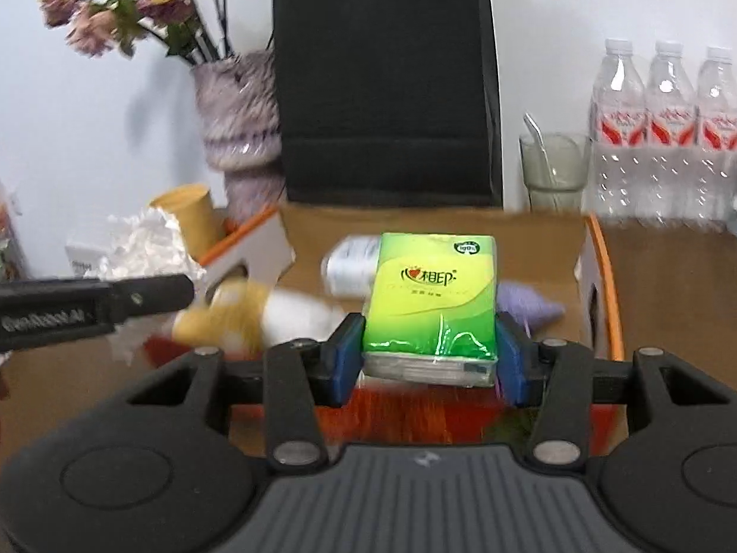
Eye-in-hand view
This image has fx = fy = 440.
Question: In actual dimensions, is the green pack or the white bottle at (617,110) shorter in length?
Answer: green pack

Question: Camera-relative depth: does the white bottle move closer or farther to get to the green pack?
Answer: closer

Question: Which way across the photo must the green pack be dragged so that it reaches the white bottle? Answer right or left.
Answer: right

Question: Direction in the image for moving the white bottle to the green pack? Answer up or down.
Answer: down

